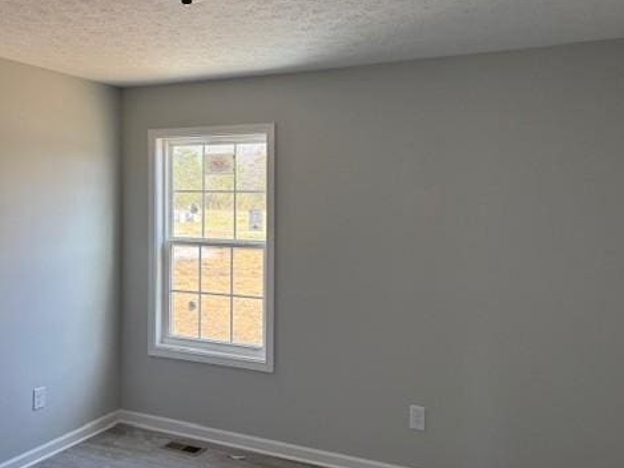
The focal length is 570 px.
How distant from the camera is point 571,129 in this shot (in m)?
3.05

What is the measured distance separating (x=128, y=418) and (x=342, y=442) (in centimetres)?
166

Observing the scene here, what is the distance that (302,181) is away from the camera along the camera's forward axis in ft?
12.0

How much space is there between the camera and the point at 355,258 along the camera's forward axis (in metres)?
3.53

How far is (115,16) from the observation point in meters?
2.47

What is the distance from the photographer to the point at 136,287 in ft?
13.7

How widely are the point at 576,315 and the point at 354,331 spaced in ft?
3.99

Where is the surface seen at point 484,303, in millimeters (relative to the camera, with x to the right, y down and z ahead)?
(950, 383, 3252)

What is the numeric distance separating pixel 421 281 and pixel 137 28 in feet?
6.74

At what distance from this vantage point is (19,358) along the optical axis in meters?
3.42

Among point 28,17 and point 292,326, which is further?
point 292,326

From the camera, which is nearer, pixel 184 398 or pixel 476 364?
pixel 476 364

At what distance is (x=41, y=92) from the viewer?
3.51 meters

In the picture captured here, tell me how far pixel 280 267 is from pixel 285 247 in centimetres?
14

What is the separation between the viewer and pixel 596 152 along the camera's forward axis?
3011mm

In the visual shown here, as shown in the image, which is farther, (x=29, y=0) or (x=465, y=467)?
(x=465, y=467)

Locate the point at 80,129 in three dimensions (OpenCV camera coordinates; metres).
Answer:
(-1.59, -0.72, 3.83)

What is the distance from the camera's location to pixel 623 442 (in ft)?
9.92

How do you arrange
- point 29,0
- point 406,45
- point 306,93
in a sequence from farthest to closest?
point 306,93 > point 406,45 > point 29,0

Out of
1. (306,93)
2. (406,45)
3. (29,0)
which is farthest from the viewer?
(306,93)

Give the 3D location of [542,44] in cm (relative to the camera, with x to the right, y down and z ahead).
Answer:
(120, -99, 304)

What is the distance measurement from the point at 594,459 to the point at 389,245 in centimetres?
151

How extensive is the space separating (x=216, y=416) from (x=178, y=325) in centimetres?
70
